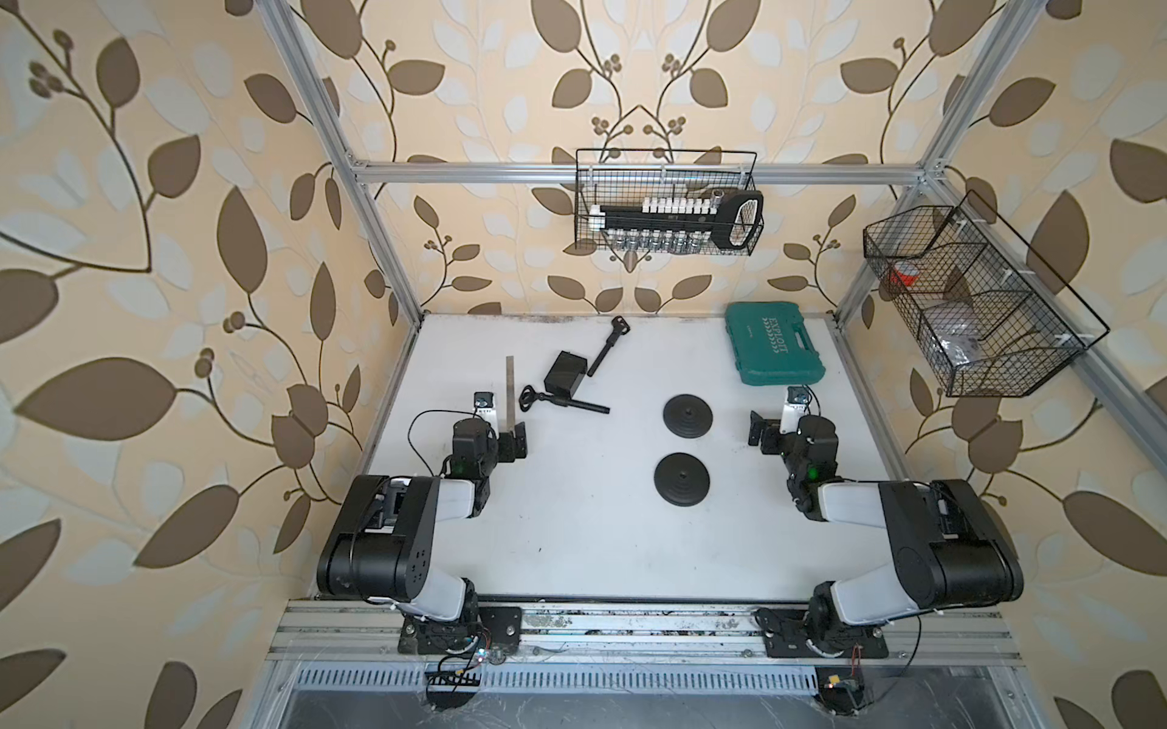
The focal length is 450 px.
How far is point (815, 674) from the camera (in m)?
0.719
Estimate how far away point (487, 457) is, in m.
0.804
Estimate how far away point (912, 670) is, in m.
0.708
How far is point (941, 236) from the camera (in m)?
0.862
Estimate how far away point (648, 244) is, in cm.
90.4
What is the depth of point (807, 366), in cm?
108.1
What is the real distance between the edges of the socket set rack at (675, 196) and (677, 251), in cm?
11.2
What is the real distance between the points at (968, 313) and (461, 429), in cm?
91.2
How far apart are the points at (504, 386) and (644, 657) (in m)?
0.626
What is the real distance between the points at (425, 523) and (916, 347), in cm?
80.0
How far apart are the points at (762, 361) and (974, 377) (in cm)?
46.3
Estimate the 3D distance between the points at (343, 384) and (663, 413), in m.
0.695
